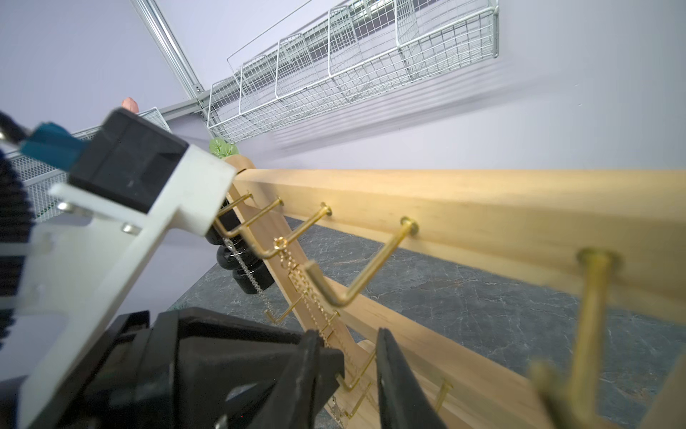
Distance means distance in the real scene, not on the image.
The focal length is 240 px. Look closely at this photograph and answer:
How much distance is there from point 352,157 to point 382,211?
0.54 metres

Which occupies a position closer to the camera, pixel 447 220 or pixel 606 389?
pixel 447 220

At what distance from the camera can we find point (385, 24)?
431 mm

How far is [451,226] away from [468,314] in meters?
0.31

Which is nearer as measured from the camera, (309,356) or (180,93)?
(309,356)

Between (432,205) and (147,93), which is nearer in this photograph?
(432,205)

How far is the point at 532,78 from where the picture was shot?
1.270 ft

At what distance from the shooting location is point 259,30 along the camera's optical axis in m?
0.52

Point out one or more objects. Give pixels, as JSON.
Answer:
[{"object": "thin gold chain", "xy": [297, 274]}, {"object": "silver chain", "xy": [244, 267]}]

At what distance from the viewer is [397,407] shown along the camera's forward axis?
6.4 centimetres

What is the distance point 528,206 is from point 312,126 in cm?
61.5

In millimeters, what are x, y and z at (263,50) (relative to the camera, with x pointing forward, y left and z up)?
(533, 181, 327)

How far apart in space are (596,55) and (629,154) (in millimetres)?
156

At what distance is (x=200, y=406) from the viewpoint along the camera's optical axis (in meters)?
0.09

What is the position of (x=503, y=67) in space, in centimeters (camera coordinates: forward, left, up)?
(39.7, -26.2, 21.8)

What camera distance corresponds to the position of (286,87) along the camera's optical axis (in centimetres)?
58.2

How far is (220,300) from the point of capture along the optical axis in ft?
1.75

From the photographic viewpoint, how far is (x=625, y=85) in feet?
1.13
